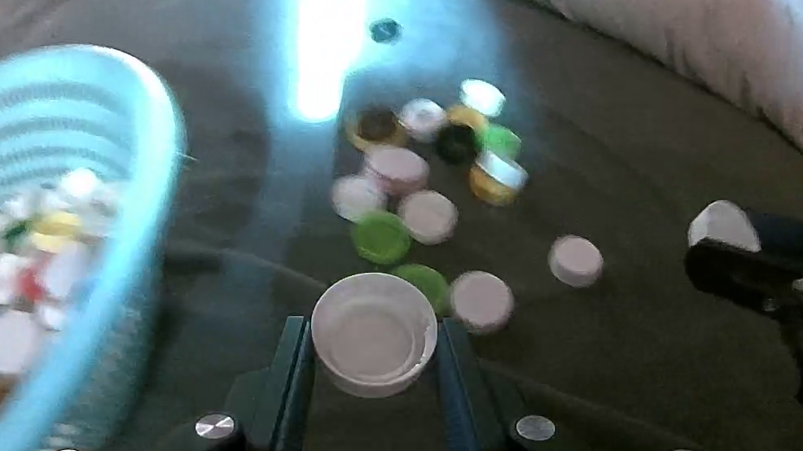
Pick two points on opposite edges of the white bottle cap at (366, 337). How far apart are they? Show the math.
Actual size ≈ 3.0 cm
Edges: (325, 371), (421, 294)
Apparent size = √((421 − 325)² + (371 − 294)²) = 123 px
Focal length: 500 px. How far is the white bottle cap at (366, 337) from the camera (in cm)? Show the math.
Depth = focal length × actual size ÷ apparent size = 500 × 3.0 ÷ 123 = 12.2 cm
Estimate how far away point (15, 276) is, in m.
0.243
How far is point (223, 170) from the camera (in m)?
0.351
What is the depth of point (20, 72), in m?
0.288
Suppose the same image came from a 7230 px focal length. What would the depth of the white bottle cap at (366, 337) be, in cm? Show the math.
Depth = focal length × actual size ÷ apparent size = 7230 × 3.0 ÷ 123 = 176.3 cm
